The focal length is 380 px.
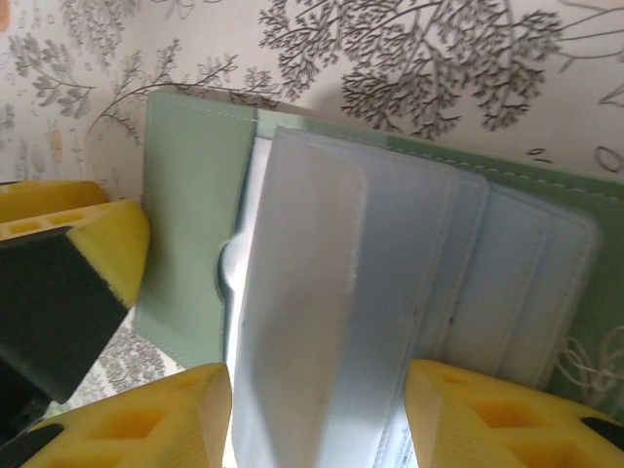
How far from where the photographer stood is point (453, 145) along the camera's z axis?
0.09m

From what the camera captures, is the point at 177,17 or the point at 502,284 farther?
the point at 177,17

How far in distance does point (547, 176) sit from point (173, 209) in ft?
0.39

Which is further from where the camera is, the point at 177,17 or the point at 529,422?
the point at 177,17

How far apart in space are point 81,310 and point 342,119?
10.1cm

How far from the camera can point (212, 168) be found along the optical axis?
0.13 m

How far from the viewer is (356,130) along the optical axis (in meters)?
0.10

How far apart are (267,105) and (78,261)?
0.08 m

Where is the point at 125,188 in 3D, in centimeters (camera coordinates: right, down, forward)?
(-8.7, -2.1, 17.3)

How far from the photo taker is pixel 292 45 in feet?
0.36

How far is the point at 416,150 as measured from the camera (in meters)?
0.09

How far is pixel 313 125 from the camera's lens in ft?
0.35

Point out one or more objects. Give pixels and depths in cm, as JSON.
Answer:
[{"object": "card holder", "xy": [185, 195], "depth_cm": 13.7}]

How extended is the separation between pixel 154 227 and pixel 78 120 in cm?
8.9

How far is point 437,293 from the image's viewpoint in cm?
8.4

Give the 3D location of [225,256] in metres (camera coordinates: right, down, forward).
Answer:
(-0.030, 0.008, 0.128)

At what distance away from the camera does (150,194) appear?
0.15 metres

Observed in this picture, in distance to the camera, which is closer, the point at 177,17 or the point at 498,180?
the point at 498,180
